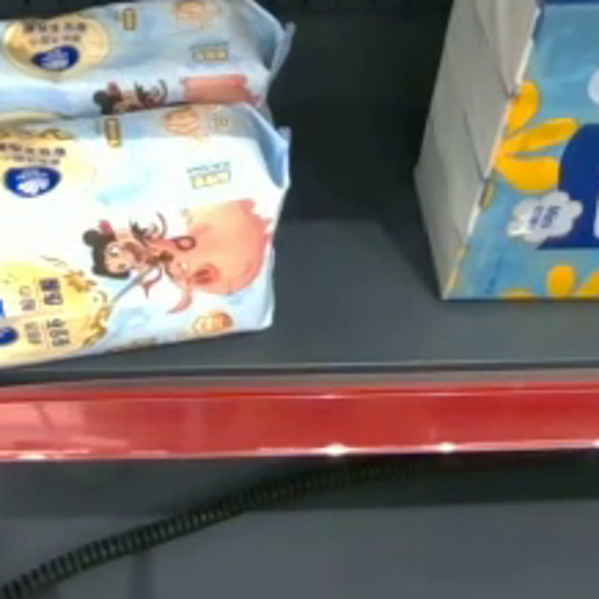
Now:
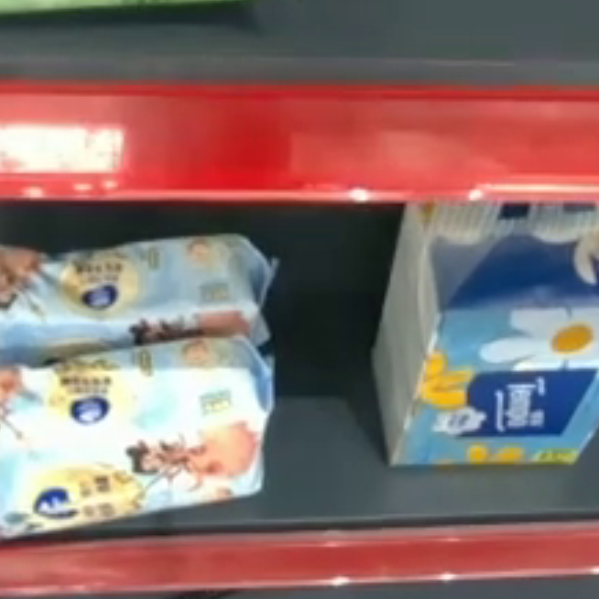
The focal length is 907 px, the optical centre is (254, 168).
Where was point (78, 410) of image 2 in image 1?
[15, 180]
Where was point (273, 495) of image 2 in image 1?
[287, 333]
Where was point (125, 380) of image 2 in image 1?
[84, 152]
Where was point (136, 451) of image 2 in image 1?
[97, 239]
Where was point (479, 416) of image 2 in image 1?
[572, 209]
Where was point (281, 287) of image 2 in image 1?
[295, 97]
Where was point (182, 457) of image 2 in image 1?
[163, 253]
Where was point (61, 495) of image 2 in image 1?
out of view
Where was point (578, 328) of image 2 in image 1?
out of view
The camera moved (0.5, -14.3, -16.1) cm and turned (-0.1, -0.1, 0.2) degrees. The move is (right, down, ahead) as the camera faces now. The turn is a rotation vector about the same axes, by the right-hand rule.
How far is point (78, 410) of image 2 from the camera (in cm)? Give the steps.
Same point in image 1: (15, 180)
Lens distortion: small
With the camera's turn undone = (15, 180) rotated by (0.1, 0.1, -0.2) degrees = (17, 179)
Disparity in y = 179 - 410 = -231 px
Pixels from centre = 179 - 168 = 11 px
Depth = (focal length * move down - pixels from centre * move ahead) / disparity = (907 * (-14.3) - 11 * (-16.1)) / (-231) = (-12970.1 - (-177.1)) / (-231) = -12793 / (-231) = 55.4 cm
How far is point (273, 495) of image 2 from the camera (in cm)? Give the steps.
Same point in image 1: (287, 333)
Lens distortion: small
With the camera's turn undone = (287, 333) rotated by (0.1, 0.1, -0.2) degrees = (289, 331)
Disparity in y = 331 - 495 = -164 px
Pixels from centre = 331 - 168 = 163 px
Depth = (focal length * move down - pixels from centre * move ahead) / disparity = (907 * (-14.3) - 163 * (-16.1)) / (-164) = (-12970.1 - (-2624.3)) / (-164) = -10345.8 / (-164) = 63.1 cm
